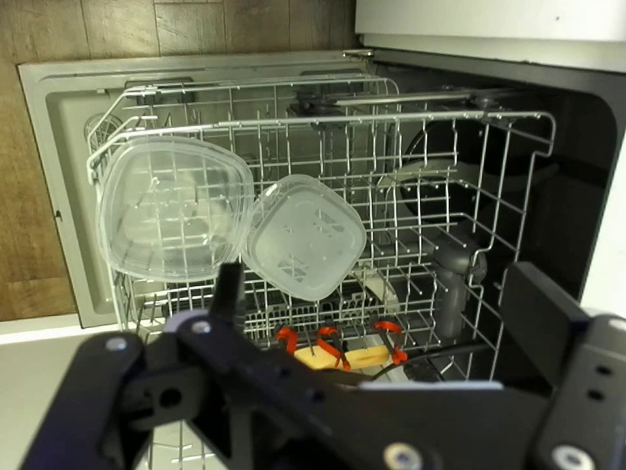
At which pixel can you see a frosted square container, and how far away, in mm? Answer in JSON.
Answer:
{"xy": [308, 238], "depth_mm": 648}

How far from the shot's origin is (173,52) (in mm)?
1078

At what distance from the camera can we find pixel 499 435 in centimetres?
8.6

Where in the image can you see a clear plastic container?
(173,209)

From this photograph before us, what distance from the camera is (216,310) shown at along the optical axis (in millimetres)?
126

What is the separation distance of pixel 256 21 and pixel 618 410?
1.151 metres

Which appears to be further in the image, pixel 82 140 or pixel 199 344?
pixel 82 140

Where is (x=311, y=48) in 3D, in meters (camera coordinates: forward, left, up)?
(1.147, 0.005, 0.446)

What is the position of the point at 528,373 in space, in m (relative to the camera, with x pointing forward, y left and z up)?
(0.697, -0.305, -0.197)

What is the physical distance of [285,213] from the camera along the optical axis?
635 mm

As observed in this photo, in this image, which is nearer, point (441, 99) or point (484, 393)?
point (484, 393)

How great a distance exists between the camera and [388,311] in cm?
87.4

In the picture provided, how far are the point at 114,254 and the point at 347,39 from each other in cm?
84.5

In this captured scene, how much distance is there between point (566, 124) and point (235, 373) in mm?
645

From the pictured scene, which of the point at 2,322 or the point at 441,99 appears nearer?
the point at 441,99

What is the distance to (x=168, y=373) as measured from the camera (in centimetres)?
11.0

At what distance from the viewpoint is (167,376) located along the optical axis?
0.110 meters

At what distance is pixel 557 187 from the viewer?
2.108 feet

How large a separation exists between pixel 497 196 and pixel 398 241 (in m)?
0.163
